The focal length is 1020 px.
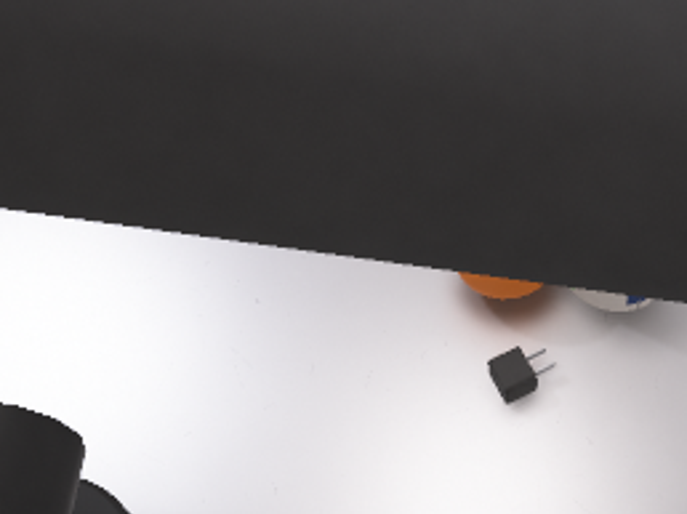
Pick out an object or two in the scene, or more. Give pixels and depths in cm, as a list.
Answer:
- plug (515,374): 70.5 cm

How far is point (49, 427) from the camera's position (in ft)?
1.968

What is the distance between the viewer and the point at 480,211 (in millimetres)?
227

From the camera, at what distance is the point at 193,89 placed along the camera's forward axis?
0.697ft

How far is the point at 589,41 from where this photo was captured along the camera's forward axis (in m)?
0.219

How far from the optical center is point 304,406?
744mm
